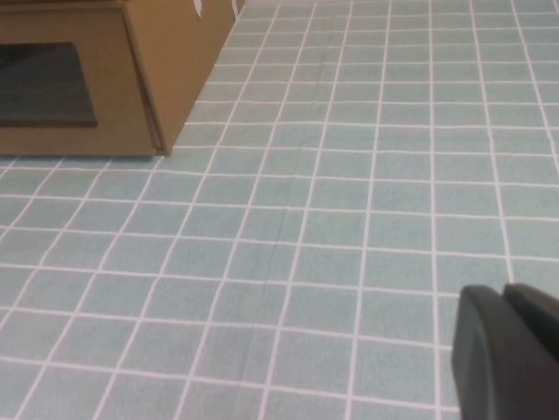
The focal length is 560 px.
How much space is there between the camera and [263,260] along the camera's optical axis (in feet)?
1.347

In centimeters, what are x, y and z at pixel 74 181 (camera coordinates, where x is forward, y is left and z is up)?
(50.6, 18.2, 2.5)

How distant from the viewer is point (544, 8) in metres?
0.685

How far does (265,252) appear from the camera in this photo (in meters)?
0.416

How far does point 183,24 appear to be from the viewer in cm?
55.6

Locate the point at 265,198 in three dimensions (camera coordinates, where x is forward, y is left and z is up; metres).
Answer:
(0.464, 0.012, 0.010)

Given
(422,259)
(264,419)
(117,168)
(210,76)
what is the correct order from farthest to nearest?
1. (210,76)
2. (117,168)
3. (422,259)
4. (264,419)

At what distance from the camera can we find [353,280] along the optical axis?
38.8 cm

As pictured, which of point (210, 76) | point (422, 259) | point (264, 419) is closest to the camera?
point (264, 419)

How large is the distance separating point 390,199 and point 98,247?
231 millimetres

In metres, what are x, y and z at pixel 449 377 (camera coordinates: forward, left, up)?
(0.324, -0.098, -0.096)

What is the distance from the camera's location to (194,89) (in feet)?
1.943

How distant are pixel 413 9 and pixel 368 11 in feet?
0.181

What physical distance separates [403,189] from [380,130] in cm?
8.8

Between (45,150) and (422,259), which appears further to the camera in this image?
(45,150)

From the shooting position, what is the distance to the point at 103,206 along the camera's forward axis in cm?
47.5

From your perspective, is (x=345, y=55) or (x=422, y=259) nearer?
(x=422, y=259)

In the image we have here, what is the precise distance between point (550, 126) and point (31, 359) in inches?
17.89

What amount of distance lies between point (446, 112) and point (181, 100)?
0.832 ft

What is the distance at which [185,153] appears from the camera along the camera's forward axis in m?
0.525

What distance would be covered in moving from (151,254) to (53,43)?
192mm

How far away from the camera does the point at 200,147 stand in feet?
1.741

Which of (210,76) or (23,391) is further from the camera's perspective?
(210,76)
